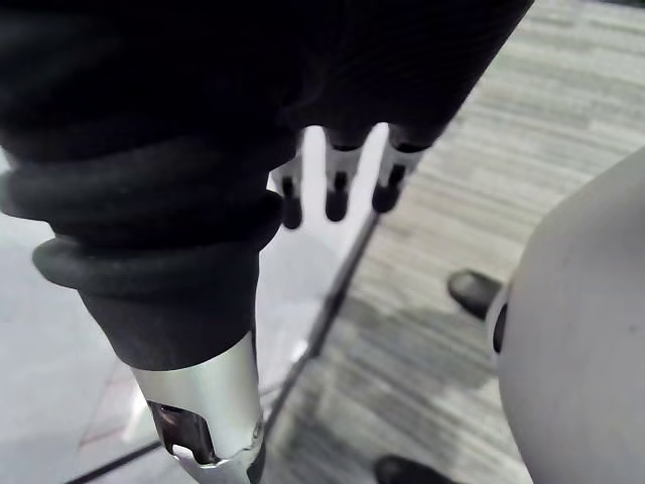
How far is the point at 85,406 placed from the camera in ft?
0.770

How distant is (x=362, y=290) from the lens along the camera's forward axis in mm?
637

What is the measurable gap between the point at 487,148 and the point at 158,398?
698mm

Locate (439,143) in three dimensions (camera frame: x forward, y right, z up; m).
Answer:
(0.643, 0.265, 0.232)

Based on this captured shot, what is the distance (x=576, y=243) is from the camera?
0.167m

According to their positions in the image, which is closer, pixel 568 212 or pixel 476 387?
pixel 568 212

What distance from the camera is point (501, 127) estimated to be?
605mm

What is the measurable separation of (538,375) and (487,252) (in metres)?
0.454

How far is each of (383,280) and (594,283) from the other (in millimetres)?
485

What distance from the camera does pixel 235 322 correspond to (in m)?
0.078

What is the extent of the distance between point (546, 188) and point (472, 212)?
0.421 ft

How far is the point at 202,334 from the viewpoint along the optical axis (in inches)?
2.85

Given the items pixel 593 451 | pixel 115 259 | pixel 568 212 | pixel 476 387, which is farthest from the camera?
pixel 476 387

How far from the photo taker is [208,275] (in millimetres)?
63

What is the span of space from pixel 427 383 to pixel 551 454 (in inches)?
17.51

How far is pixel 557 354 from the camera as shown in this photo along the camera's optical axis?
0.506ft

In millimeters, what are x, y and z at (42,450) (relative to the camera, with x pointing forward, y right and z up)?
(214, -196, -142)

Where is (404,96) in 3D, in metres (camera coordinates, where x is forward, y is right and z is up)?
(0.066, 0.019, 0.034)

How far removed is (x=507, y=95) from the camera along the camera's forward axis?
0.614m

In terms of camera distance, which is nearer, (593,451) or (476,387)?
(593,451)

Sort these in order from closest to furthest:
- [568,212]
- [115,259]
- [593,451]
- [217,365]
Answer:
[115,259]
[217,365]
[593,451]
[568,212]

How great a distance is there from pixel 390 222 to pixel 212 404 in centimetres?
60.4

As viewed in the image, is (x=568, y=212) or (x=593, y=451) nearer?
(x=593, y=451)
